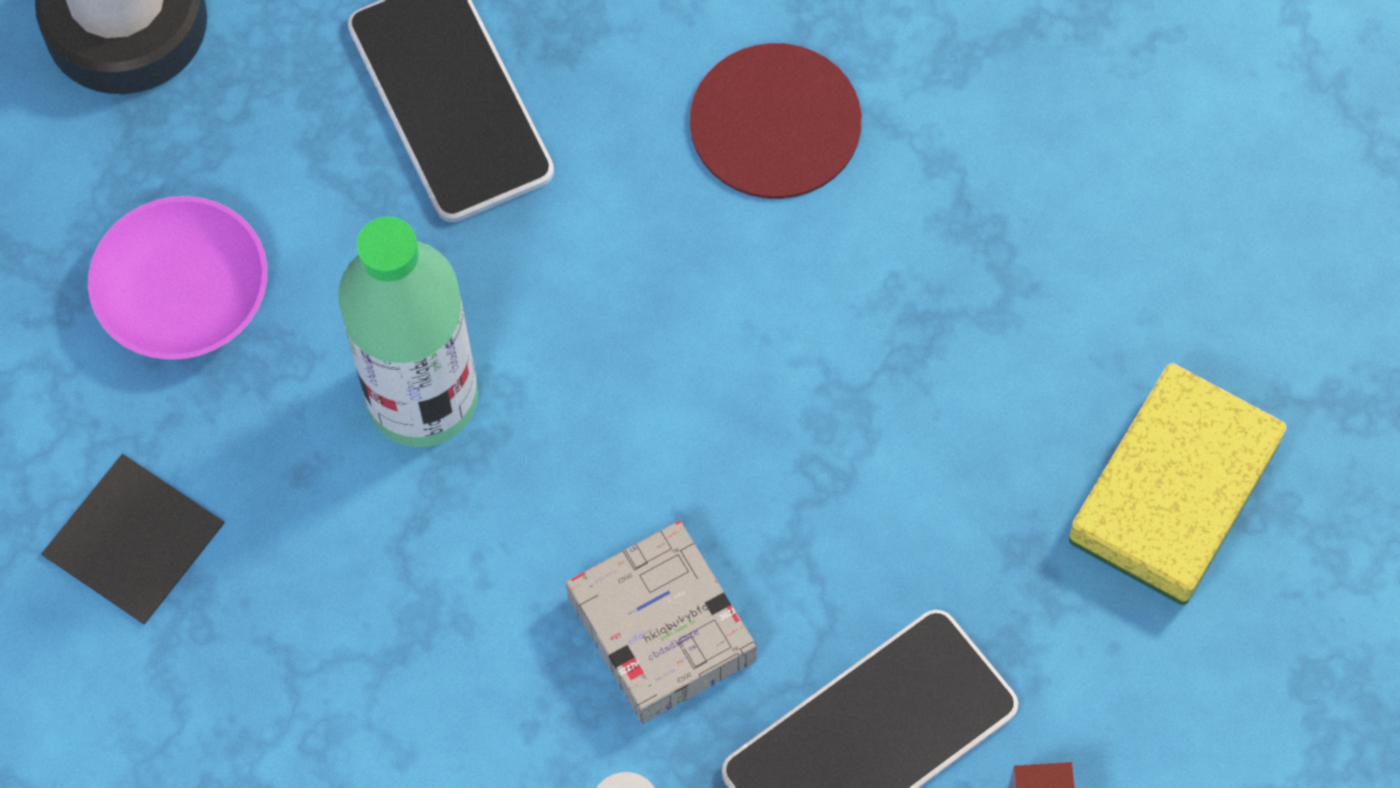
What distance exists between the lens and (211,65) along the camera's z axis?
1925 millimetres

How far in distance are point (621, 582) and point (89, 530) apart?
0.968 ft

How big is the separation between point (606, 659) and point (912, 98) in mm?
382

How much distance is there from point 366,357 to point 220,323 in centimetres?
15.8

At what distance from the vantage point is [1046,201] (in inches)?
74.19

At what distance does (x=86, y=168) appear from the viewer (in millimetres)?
1900

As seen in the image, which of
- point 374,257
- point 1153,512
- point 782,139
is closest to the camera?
point 374,257

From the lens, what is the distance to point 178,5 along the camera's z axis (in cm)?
190.1

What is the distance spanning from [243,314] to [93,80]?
0.566ft

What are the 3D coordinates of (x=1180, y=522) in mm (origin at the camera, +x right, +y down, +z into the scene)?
(257, 69, 1779)

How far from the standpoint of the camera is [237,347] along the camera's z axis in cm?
185.6

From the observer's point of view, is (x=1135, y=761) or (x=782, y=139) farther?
(x=782, y=139)

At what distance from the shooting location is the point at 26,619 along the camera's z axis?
70.68 inches

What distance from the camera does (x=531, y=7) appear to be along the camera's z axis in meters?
1.937

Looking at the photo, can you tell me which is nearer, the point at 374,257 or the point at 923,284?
the point at 374,257

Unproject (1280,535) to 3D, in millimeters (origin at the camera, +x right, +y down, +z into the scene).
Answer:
(315, 77, 1805)

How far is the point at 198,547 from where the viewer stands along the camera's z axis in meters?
1.807

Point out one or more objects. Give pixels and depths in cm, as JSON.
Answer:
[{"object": "tile", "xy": [133, 538], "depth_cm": 181.0}]
